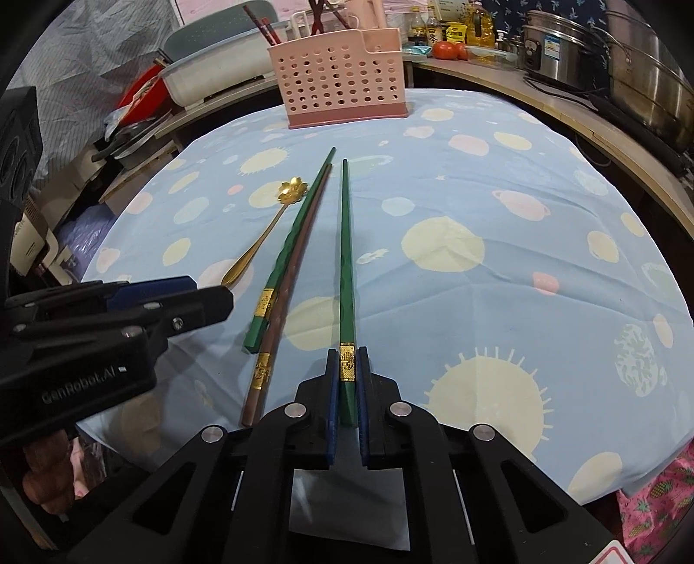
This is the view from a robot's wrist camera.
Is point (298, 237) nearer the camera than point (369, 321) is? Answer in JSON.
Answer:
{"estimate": false}
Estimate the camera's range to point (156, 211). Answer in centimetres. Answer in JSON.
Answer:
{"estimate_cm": 28.4}
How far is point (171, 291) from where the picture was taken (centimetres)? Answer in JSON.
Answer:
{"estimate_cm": 13.3}
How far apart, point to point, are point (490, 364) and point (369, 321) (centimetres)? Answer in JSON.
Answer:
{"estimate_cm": 6.7}
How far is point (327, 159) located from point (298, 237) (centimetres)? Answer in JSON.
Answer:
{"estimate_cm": 12.2}
